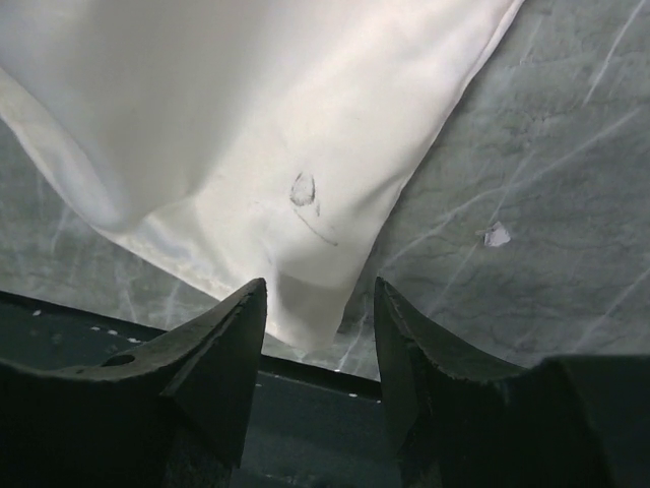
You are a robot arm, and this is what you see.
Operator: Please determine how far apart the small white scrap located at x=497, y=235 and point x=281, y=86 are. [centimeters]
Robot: 9.4 centimeters
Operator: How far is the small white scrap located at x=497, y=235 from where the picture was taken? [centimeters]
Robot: Somewhere near 14.2 centimeters.
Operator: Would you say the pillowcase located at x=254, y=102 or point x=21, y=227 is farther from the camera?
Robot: Point x=21, y=227 is further.
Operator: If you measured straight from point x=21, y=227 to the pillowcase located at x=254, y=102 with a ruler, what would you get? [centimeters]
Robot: Around 15.3 centimeters, point to point.
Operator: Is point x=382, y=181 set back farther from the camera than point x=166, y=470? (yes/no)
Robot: yes
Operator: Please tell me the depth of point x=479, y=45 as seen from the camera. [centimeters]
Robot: I'd say 12.2 centimeters.
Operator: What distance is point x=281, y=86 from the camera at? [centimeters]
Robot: Approximately 14.6 centimeters.
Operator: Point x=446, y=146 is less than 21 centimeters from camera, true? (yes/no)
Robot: yes
